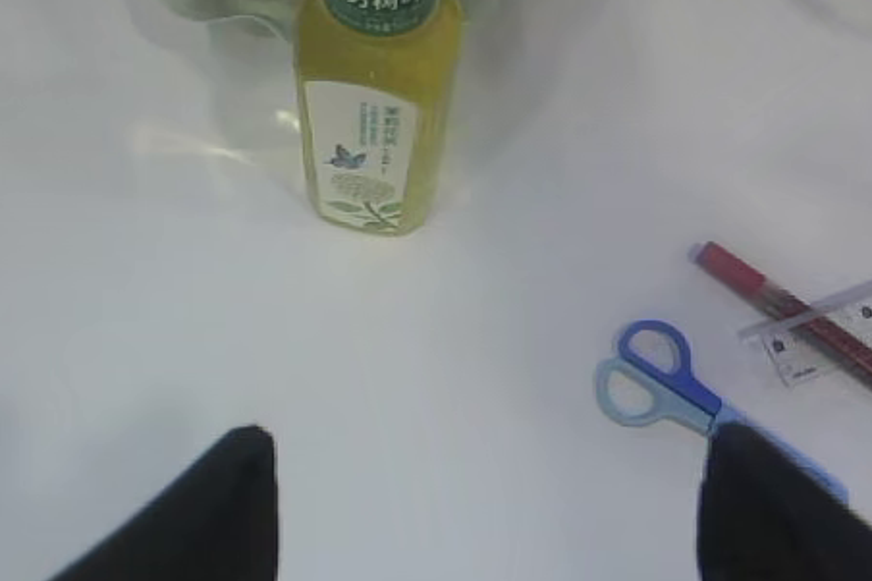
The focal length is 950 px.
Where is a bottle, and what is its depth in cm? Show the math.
Location: (381, 22)
Edge pixels: (297, 16), (460, 38)
Apparent size = sqrt((460 - 297)**2 + (38 - 16)**2) = 164 px
Real size ~ 6.0 cm
Depth = focal length * real size / apparent size = 950 * 6.0 / 164 = 34.8 cm
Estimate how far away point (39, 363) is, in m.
0.42
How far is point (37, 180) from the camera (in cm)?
45.5
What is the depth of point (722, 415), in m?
0.44
